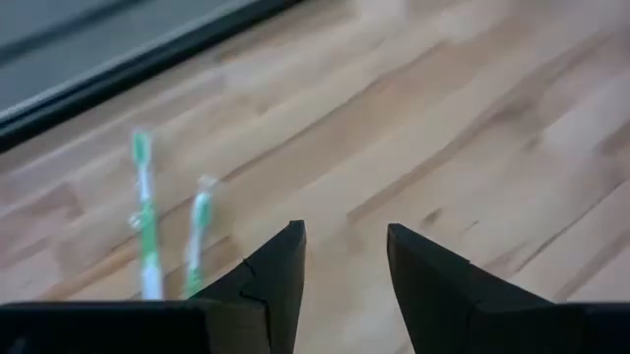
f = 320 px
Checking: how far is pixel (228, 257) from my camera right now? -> 0.285 m.
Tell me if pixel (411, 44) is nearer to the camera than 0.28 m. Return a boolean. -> False
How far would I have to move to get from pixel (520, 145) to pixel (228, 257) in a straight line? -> 0.312 m.
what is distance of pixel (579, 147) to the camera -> 0.333 m.
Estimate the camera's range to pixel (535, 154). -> 0.328 m.
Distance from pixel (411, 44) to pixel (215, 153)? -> 0.249 m.
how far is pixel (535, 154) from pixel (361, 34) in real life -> 0.227 m.
